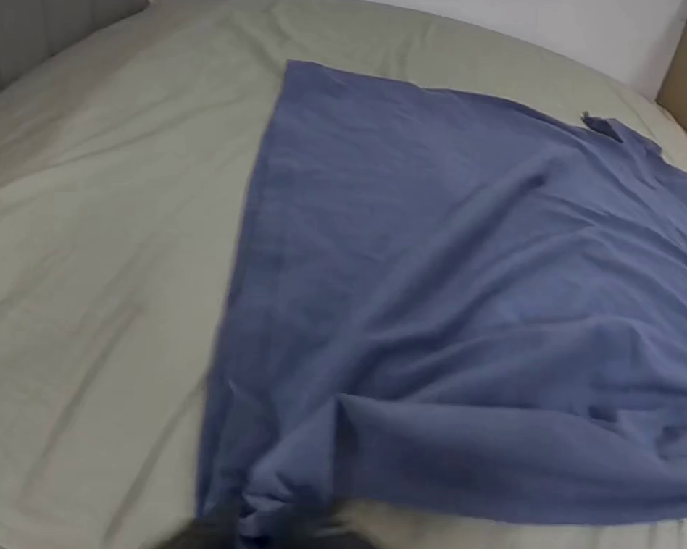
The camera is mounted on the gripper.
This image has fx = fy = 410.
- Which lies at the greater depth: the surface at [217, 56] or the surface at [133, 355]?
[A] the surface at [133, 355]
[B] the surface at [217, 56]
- B
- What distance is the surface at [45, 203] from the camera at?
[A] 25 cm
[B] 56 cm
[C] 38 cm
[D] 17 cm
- A
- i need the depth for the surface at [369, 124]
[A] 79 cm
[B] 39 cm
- B
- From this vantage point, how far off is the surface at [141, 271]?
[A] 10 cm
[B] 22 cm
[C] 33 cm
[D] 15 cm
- B
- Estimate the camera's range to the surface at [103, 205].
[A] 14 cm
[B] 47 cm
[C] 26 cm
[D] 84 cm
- C
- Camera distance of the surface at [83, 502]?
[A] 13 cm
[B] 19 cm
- A
